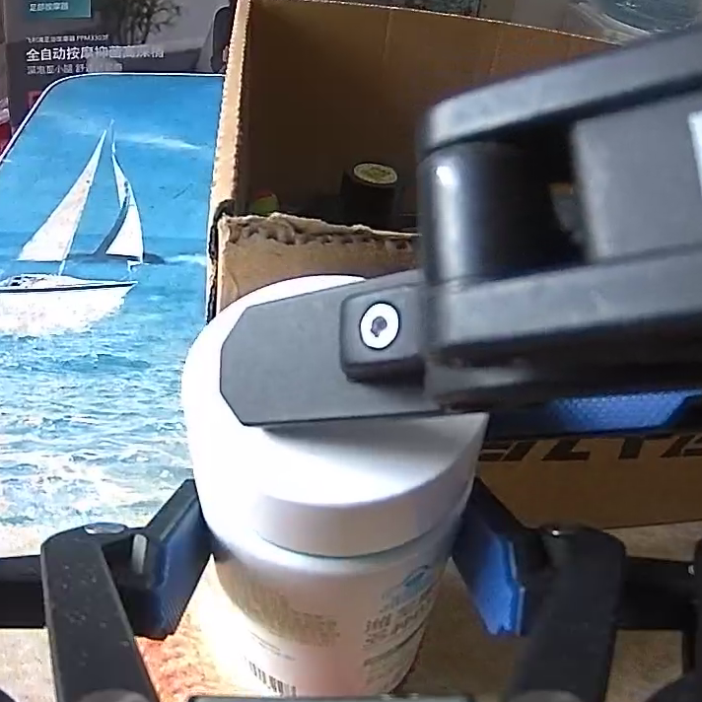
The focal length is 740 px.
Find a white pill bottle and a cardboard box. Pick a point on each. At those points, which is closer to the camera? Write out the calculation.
White pill bottle: pixel (332, 524), depth ≈ 10.4 cm
Cardboard box: pixel (326, 84), depth ≈ 35.7 cm
Depths: 10.4 < 35.7
Closer to the camera: white pill bottle
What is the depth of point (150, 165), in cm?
42.6
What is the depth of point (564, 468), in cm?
21.5
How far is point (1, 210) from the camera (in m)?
0.372
